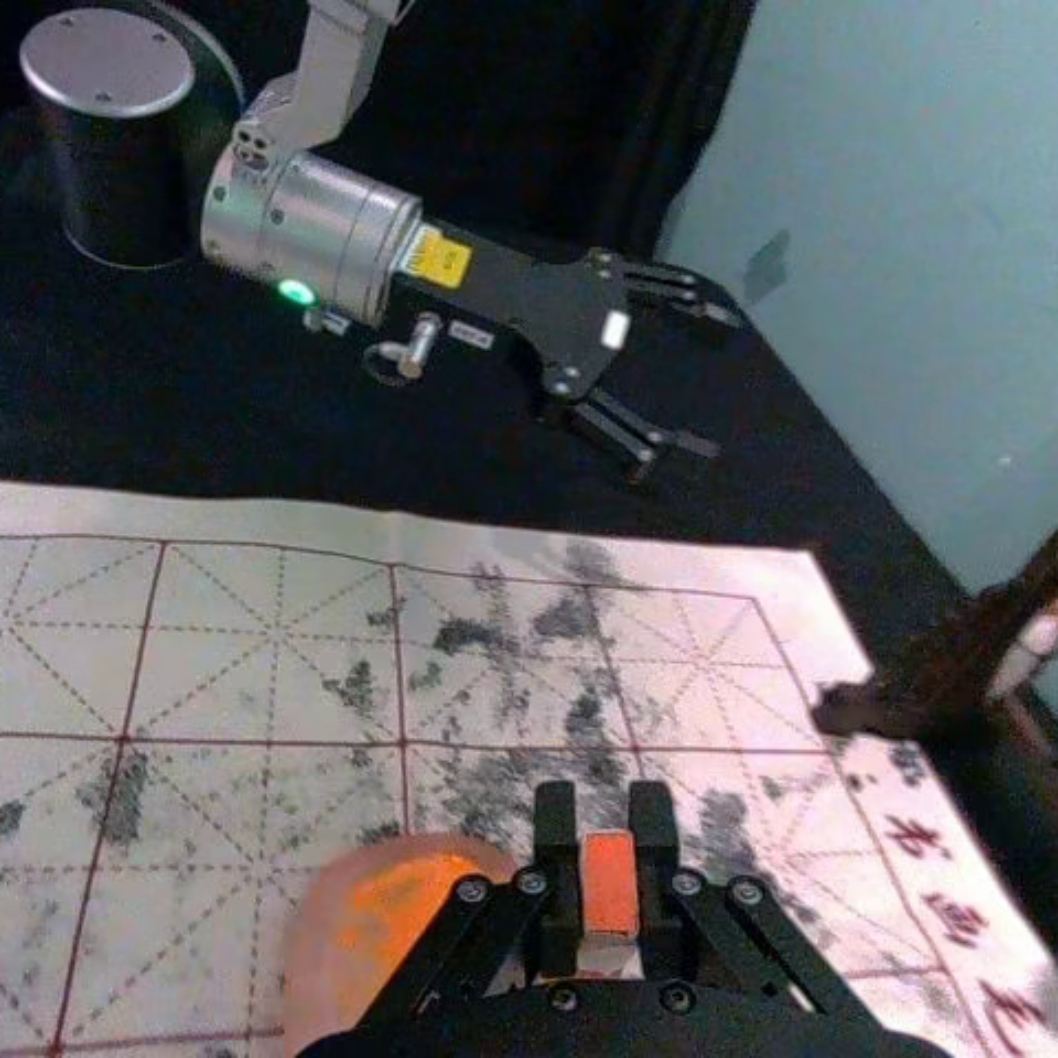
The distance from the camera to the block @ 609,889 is 0.140 meters.
